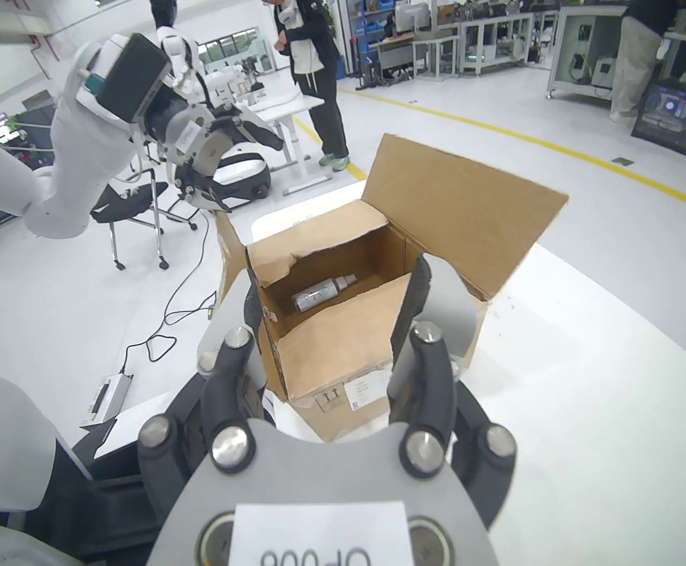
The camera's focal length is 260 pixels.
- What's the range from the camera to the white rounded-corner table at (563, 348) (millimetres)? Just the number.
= 361
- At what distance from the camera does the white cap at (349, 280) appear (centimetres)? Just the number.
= 54
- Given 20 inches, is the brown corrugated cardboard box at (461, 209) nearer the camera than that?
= Yes.
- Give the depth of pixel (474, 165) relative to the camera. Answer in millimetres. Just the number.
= 287
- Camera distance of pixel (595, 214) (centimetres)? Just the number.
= 130
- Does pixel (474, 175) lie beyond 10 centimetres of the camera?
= Yes.
